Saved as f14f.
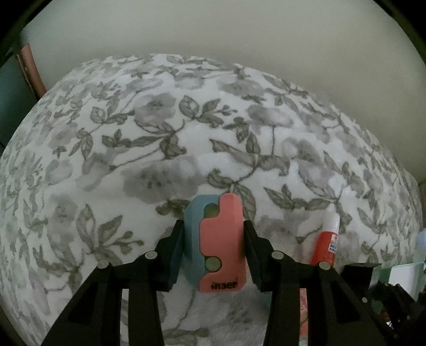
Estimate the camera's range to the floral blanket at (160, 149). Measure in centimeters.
In this image, the depth of the floral blanket at (160, 149) is roughly 16.5cm.
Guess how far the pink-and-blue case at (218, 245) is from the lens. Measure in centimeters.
Along the camera's viewing axis, the pink-and-blue case at (218, 245) is 9.5cm out.
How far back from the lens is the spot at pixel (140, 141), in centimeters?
The spot at pixel (140, 141) lies at roughly 16.8cm from the camera.
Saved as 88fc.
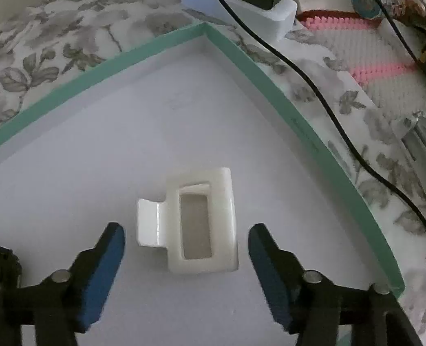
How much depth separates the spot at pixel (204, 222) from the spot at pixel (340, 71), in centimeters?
The extra depth of the spot at pixel (340, 71) over the spot at pixel (204, 222) is 7.4cm.
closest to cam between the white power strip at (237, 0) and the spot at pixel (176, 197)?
Looking at the white power strip at (237, 0) and the spot at pixel (176, 197), what sits nearer the lens is the spot at pixel (176, 197).
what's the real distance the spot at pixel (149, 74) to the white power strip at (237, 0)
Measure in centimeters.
The direct distance between the spot at pixel (149, 74) and the white power strip at (237, 0) works out to 10.5cm.
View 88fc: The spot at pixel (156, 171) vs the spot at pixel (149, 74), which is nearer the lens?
In the comparison between the spot at pixel (156, 171) and the spot at pixel (149, 74), the closer to the camera is the spot at pixel (156, 171).
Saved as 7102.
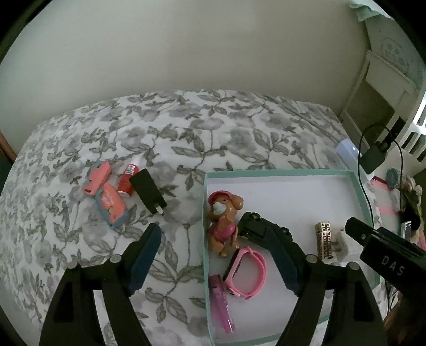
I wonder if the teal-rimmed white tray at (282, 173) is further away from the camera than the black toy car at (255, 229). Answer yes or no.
Yes
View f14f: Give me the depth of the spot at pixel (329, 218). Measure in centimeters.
The depth of the spot at pixel (329, 218) is 13.2cm.
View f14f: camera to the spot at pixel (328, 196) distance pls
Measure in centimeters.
From the look of it, the spot at pixel (328, 196) is 15.1cm from the camera.
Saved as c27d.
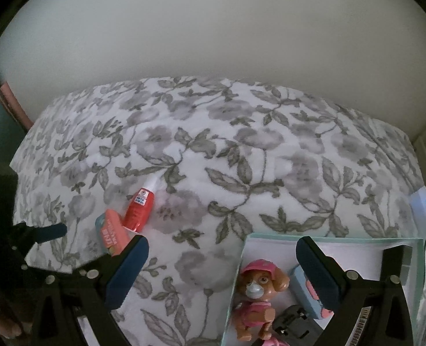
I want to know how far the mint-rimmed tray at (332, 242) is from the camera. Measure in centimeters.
Seen from the camera, the mint-rimmed tray at (332, 242) lies at a depth of 14.5cm.
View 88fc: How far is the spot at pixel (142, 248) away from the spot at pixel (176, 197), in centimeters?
The distance separating the spot at pixel (142, 248) and the spot at pixel (176, 197) is roughly 4.3cm.
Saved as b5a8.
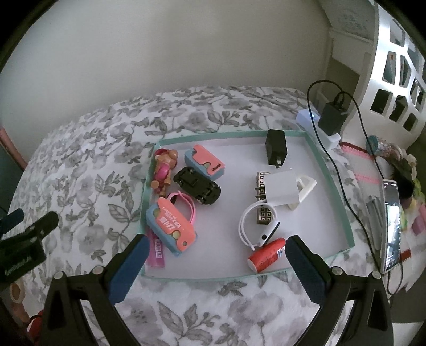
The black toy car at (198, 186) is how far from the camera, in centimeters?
Looking through the camera, the black toy car at (198, 186) is about 22.7cm away.
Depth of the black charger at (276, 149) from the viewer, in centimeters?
Seen from the camera, the black charger at (276, 149) lies at a depth of 24.0cm.
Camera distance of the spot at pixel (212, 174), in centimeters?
Relative to the camera, the spot at pixel (212, 174) sits at a depth of 24.1cm.
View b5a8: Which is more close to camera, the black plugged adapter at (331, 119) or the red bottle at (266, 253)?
The nearer to the camera, of the black plugged adapter at (331, 119) and the red bottle at (266, 253), is the red bottle.
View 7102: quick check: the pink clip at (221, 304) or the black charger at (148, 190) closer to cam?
From the camera's viewpoint, the closer of the pink clip at (221, 304) and the black charger at (148, 190) is the pink clip.
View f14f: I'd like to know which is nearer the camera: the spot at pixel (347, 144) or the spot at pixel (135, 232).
For the spot at pixel (347, 144) versus the spot at pixel (135, 232), closer to the camera is the spot at pixel (135, 232).
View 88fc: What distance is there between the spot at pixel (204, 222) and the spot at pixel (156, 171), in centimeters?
As the crow flies, the spot at pixel (204, 222) to the spot at pixel (156, 171) is 5.3cm.
